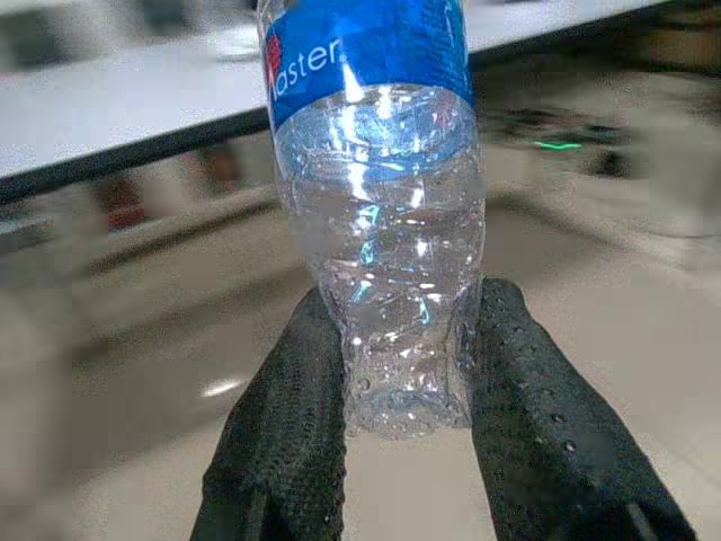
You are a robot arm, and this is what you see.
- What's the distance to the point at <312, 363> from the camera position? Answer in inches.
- Estimated at 2.9 in.
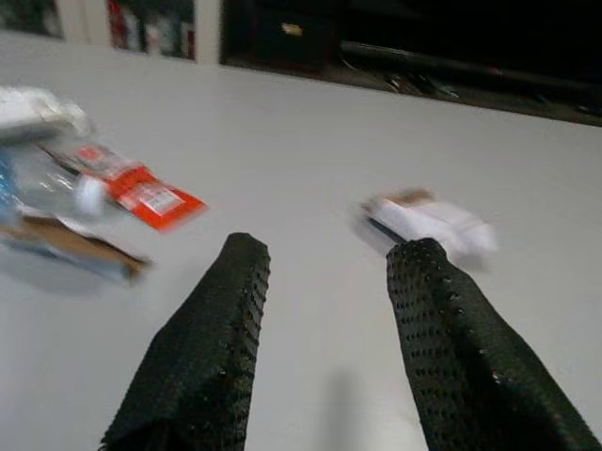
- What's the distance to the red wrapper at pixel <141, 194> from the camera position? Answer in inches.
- Estimated at 12.5 in.
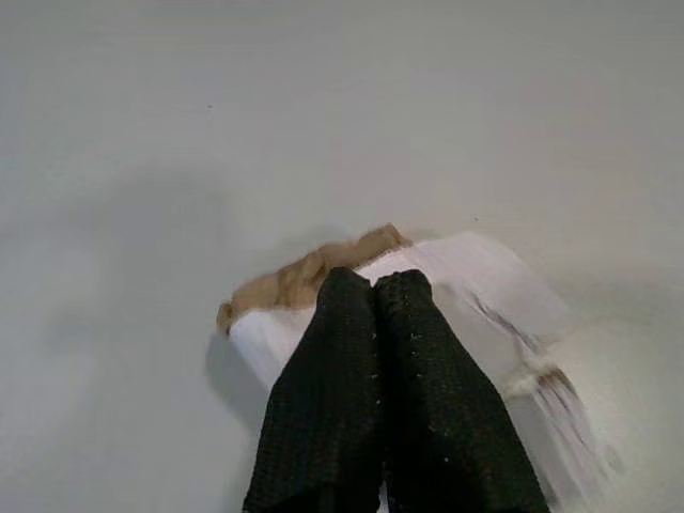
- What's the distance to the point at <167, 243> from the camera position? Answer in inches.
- Estimated at 6.7 in.
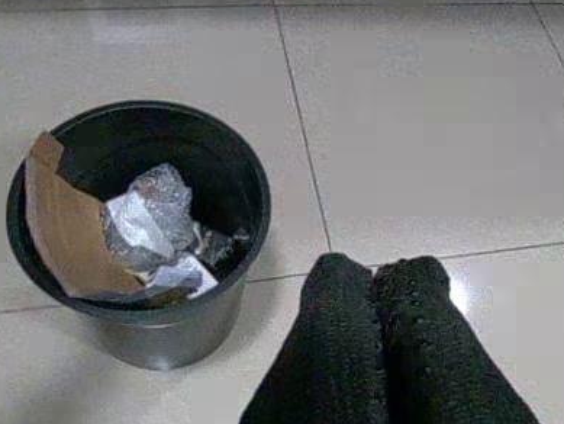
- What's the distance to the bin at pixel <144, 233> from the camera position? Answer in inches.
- Estimated at 27.6 in.
